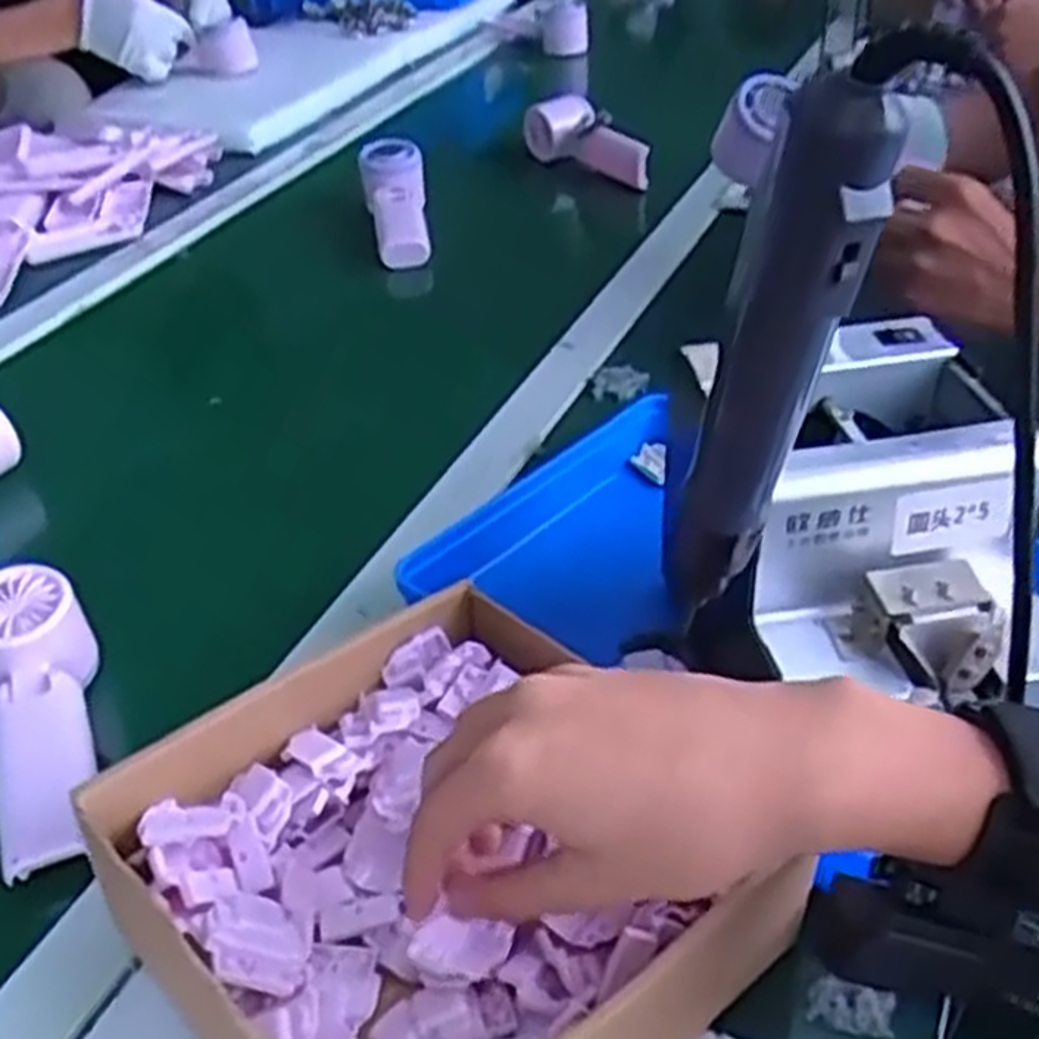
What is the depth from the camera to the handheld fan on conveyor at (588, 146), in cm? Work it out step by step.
Edges: (523, 118), (648, 155)
Actual span parallel to the image plane ≈ 12.9 cm
Apparent span = √((648 - 523)² + (155 - 118)²) = 130 px
Focal length ≈ 1150 px
Distance from the camera = focal length · actual span / apparent span = 1150 · 12.9 / 130 = 114.1 cm
